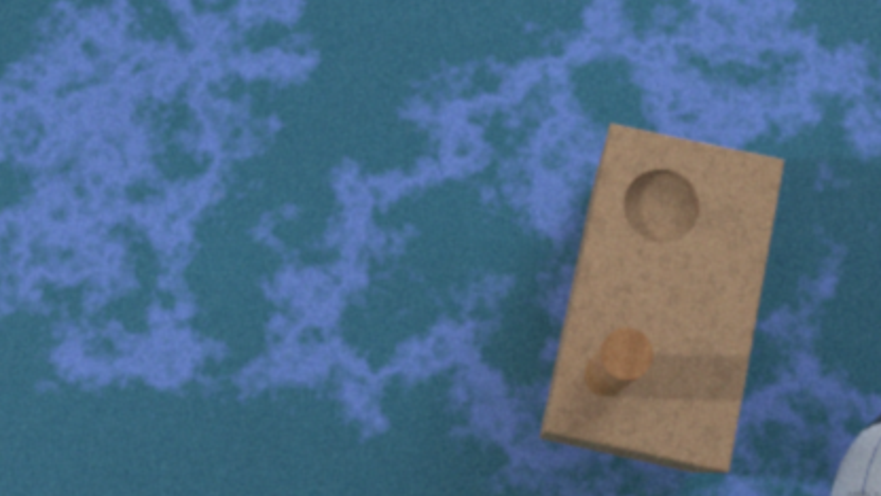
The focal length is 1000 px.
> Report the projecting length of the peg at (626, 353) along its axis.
0.04 m
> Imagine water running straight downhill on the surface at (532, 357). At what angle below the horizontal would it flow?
0 deg
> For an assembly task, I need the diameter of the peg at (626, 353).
0.01 m
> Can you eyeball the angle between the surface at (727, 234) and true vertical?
90 deg
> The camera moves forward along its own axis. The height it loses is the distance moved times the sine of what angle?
77 deg
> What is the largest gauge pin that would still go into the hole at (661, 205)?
0.02 m
